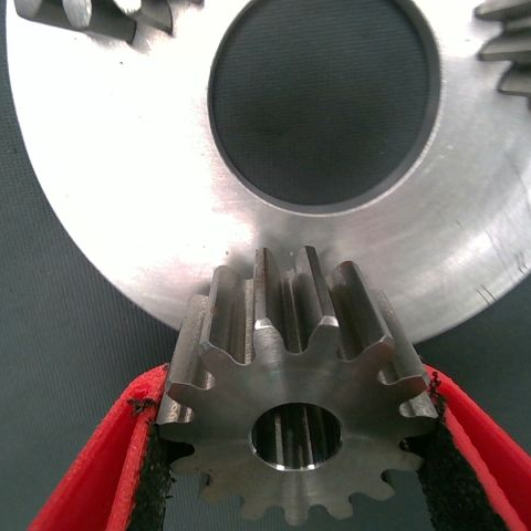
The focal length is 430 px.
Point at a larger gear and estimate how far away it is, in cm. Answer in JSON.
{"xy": [295, 395], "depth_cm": 7.2}
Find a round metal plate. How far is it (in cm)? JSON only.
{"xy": [138, 183], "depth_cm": 9.8}
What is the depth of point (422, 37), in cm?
9.0
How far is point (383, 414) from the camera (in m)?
0.07
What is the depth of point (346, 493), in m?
0.08
